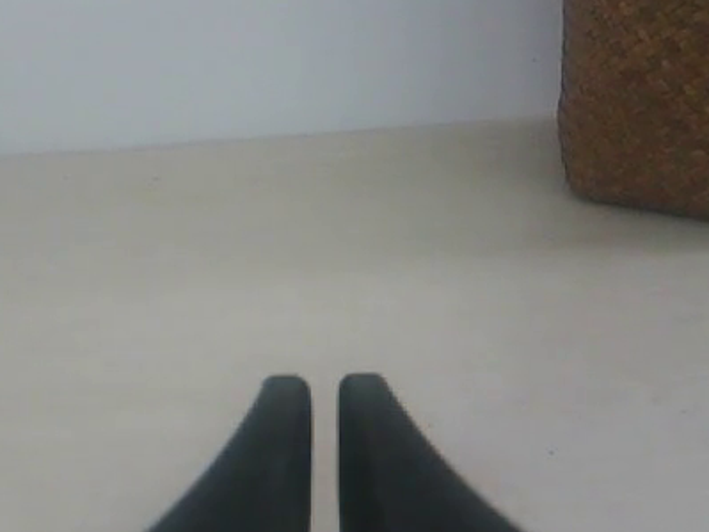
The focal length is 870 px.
Depth estimate for the spot at (148, 54), please.
62.6 cm
In terms of distance from the camera, by what margin does the spot at (260, 56) exceed the spot at (633, 520)?
28.2 cm
Estimate the camera's range to the spot at (564, 381).
42.0 cm
Judging from the image, how far is the spot at (196, 445) from the spot at (633, 520)?
18.5 cm
am i right that the spot at (169, 217) is further from camera than the spot at (116, 500)
yes
